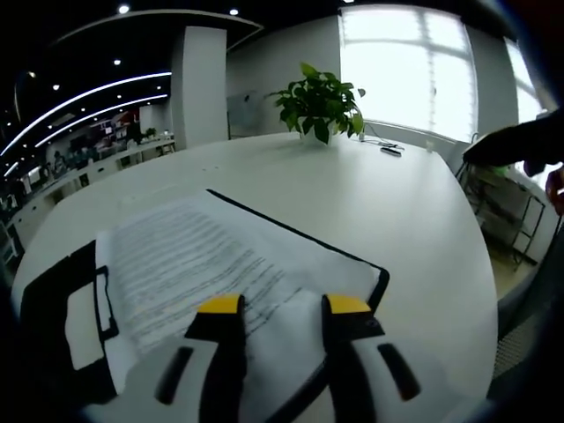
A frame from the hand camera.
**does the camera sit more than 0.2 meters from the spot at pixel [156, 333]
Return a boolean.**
False

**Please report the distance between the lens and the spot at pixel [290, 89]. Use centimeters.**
About 61.7 centimeters from the camera.

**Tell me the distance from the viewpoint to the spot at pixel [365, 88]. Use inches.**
Close to 67.9 inches.

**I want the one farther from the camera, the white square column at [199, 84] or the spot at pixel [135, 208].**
The white square column at [199, 84] is the more distant one.

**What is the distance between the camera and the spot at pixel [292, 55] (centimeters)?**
207.4 centimeters or so.

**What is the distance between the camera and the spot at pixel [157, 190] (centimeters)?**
Close to 33.8 centimeters.

